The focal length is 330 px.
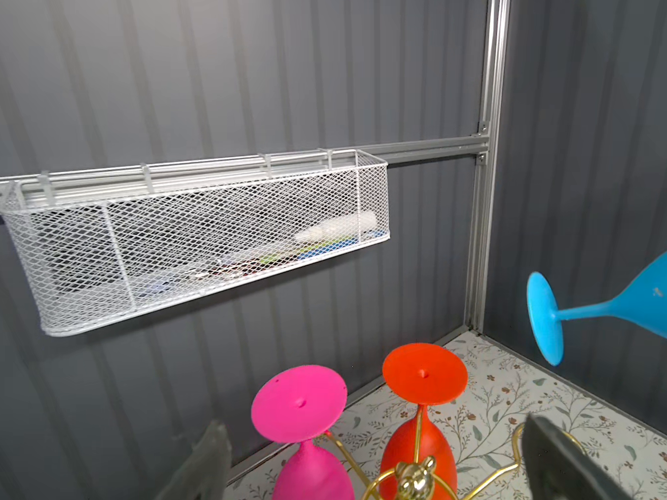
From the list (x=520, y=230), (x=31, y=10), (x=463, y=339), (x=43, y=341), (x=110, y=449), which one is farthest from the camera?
(x=463, y=339)

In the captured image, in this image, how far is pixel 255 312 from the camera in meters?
0.559

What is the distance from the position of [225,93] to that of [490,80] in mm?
560

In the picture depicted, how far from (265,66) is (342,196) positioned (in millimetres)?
199

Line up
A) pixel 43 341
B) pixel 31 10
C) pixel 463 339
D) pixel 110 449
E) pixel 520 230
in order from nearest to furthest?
pixel 31 10, pixel 43 341, pixel 110 449, pixel 520 230, pixel 463 339

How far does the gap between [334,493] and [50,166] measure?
0.420m

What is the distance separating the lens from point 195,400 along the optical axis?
0.545m

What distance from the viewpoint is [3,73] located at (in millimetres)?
357

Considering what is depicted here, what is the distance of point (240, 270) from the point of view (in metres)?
0.403

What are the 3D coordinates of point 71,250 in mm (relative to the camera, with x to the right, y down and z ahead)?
(-218, 0, 312)

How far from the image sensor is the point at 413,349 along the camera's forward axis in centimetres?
32.0

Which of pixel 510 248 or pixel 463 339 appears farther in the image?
pixel 463 339

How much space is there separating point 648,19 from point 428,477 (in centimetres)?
68.9

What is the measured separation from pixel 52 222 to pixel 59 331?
9.1 centimetres

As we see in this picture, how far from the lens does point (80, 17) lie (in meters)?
0.369

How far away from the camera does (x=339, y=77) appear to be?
1.716 feet

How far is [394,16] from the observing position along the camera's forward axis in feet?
1.782

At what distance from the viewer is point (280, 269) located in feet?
1.344

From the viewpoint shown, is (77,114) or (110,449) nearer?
(77,114)

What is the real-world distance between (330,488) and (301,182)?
0.298 meters

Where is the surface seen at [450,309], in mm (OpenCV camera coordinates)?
(314, 149, 852)

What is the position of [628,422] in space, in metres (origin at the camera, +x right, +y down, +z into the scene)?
(0.536, 0.294, 0.537)

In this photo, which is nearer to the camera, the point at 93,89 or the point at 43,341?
the point at 93,89
